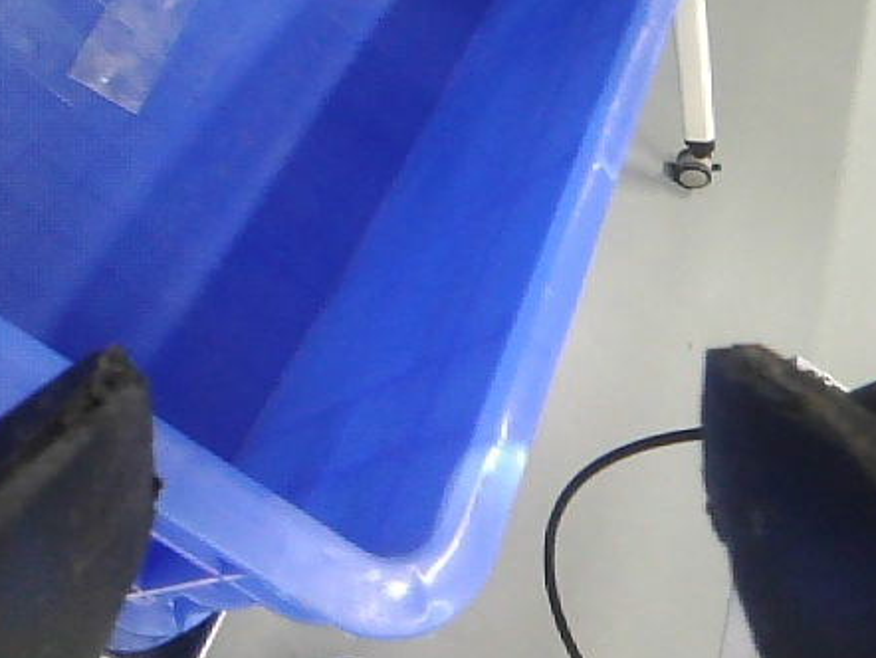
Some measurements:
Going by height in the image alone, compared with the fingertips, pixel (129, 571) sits lower.
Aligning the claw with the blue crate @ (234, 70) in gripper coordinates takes 7.9 cm left and 2.9 cm down.
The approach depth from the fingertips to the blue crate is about 33.1 cm.
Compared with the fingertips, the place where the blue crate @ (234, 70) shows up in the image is higher.
